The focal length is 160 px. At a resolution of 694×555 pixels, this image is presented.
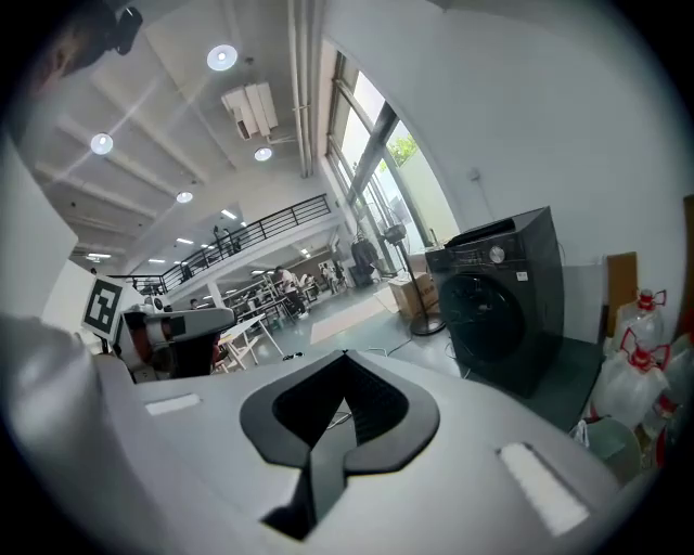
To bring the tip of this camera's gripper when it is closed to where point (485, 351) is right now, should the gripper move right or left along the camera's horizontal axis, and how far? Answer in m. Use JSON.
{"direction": "right", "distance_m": 0.746}

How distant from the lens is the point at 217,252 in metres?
4.593

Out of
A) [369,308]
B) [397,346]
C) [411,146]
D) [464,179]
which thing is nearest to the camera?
[464,179]

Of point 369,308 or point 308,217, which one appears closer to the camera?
point 369,308

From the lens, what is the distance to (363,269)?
433.2 cm

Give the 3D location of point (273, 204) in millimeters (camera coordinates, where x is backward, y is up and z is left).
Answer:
(-4802, 2205, 2387)

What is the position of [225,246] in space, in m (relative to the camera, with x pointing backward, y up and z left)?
(-4.662, 0.863, 4.073)

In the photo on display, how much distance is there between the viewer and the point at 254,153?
403.7 centimetres

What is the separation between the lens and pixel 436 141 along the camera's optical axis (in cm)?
110.3

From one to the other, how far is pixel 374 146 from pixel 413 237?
164.1cm

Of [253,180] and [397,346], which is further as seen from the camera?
[253,180]

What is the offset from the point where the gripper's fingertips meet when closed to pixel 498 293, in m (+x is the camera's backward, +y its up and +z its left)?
(-0.408, -0.029, -0.605)

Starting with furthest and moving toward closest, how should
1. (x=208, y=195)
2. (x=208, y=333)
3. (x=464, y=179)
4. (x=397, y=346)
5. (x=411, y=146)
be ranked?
(x=208, y=195), (x=411, y=146), (x=397, y=346), (x=464, y=179), (x=208, y=333)

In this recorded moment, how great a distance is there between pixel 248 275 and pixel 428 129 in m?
5.635

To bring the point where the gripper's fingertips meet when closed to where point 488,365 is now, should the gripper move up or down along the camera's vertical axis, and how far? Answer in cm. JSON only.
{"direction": "down", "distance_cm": 46.9}

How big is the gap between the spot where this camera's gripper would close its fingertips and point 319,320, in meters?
3.569

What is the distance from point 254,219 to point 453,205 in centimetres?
534.4

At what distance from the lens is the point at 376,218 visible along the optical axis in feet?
11.668

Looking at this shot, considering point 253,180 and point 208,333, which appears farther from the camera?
point 253,180

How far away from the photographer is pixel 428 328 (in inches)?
58.06

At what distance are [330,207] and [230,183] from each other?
3.440 m

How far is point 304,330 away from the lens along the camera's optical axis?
3.223 meters

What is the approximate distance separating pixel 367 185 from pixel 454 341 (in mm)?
3455

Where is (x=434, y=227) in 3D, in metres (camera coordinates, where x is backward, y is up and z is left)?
(-2.057, 0.626, -1.186)

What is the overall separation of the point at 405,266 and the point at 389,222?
0.915 m

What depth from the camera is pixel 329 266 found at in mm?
5279

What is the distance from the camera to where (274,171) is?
461.8 centimetres
